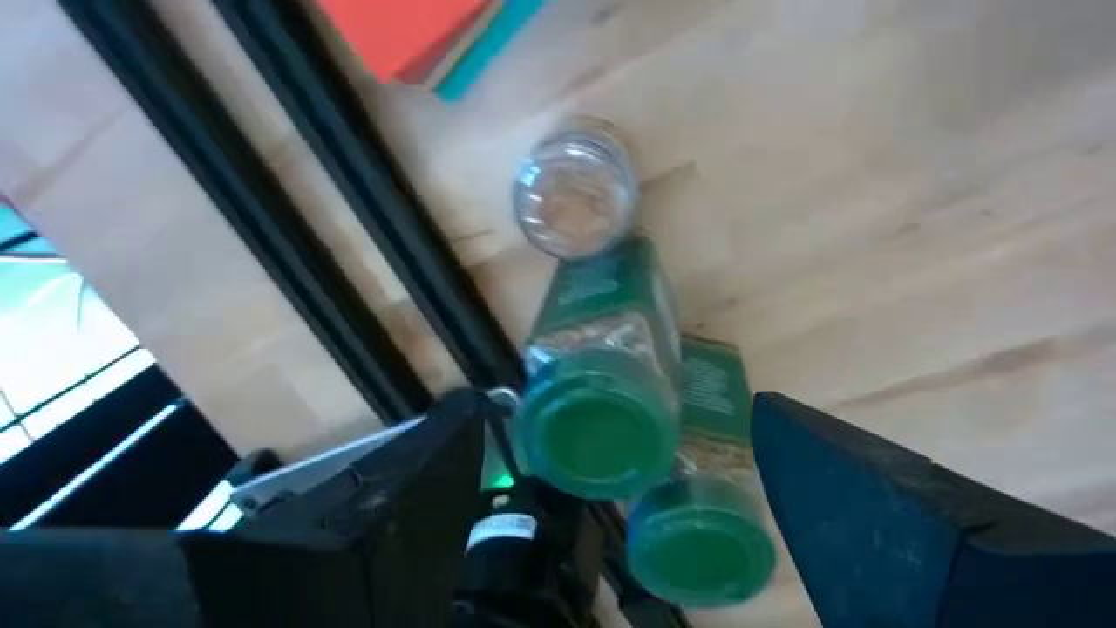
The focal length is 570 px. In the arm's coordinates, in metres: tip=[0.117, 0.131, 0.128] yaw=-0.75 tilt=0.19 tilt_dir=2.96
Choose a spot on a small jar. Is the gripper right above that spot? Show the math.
Small jar: pixel (576, 191)
Going straight down, the gripper lands at: (641, 223)
Error right in the picture: about -0.020 m
Error up in the picture: about 0.023 m
Picture right, in the arm's axes = (cos(yaw), sin(yaw)) = (cos(-0.75), sin(-0.75)) = (0.732, -0.682)
Picture up, in the arm's axes = (-sin(yaw), cos(yaw)) = (0.682, 0.732)
Move = error right * picture right + error up * picture up = -0.020 * (0.732, -0.682) + 0.023 * (0.682, 0.732) = (0.001, 0.030) m
Target = tip + move = (0.117, 0.131) + (0.001, 0.030) = (0.118, 0.161) m
Distance to move = sqrt(0.001^2 + 0.030^2) = 0.030 m
Lined up (within 0.02 m)? 0.030 >= 0.02, so no
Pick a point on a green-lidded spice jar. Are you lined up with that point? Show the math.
Green-lidded spice jar: pixel (598, 428)
Going straight down, the gripper lands at: (641, 223)
Error right in the picture: about -0.006 m
Error up in the picture: about -0.027 m
Picture right, in the arm's axes = (cos(yaw), sin(yaw)) = (cos(-0.75), sin(-0.75)) = (0.732, -0.682)
Picture up, in the arm's axes = (-sin(yaw), cos(yaw)) = (0.682, 0.732)
Move = error right * picture right + error up * picture up = -0.006 * (0.732, -0.682) + (-0.027) * (0.682, 0.732) = (-0.023, -0.016) m
Target = tip + move = (0.117, 0.131) + (-0.023, -0.016) = (0.094, 0.115) m
Distance to move = sqrt((-0.023)^2 + (-0.016)^2) = 0.028 m
Lined up (within 0.02 m)? 0.028 >= 0.02, so no
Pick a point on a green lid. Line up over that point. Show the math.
Green lid: pixel (700, 541)
Going straight down, the gripper lands at: (641, 223)
Error right in the picture: about 0.025 m
Error up in the picture: about -0.066 m
Picture right, in the arm's axes = (cos(yaw), sin(yaw)) = (cos(-0.75), sin(-0.75)) = (0.732, -0.682)
Picture up, in the arm's axes = (-sin(yaw), cos(yaw)) = (0.682, 0.732)
Move = error right * picture right + error up * picture up = 0.025 * (0.732, -0.682) + (-0.066) * (0.682, 0.732) = (-0.027, -0.065) m
Target = tip + move = (0.117, 0.131) + (-0.027, -0.065) = (0.090, 0.066) m
Distance to move = sqrt((-0.027)^2 + (-0.065)^2) = 0.070 m
Lined up before the move (within 0.02 m)? 0.070 >= 0.02, so no
